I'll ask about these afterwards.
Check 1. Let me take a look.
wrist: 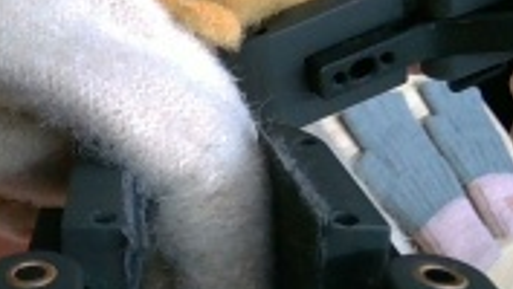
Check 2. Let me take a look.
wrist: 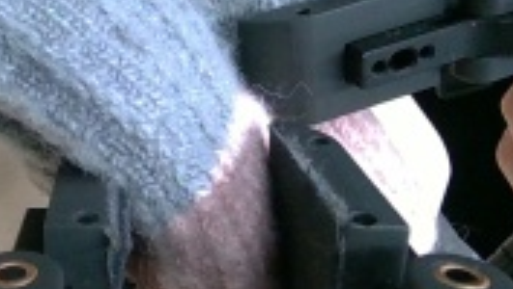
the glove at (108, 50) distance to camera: 8.4 cm
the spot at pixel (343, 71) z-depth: 11.7 cm
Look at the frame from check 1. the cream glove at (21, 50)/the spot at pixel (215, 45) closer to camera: the cream glove at (21, 50)
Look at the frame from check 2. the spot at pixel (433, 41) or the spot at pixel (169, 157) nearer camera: the spot at pixel (169, 157)
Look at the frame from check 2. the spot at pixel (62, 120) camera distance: 8.1 cm
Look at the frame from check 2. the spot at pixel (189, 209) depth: 8.9 cm
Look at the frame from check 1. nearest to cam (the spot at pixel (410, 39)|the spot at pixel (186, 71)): the spot at pixel (186, 71)
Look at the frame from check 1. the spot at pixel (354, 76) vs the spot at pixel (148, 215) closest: the spot at pixel (148, 215)
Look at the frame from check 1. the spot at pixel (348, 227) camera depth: 7.7 cm
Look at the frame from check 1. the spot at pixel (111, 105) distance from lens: 8.5 cm
